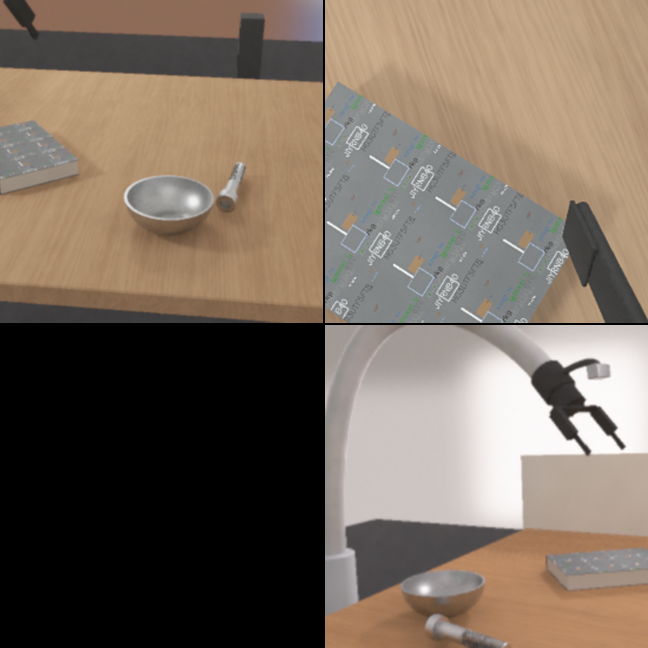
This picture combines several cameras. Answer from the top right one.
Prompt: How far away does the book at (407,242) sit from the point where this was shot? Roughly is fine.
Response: 30 centimetres.

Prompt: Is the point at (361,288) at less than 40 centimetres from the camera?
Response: Yes.

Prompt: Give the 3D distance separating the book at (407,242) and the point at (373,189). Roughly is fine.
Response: 4 centimetres.

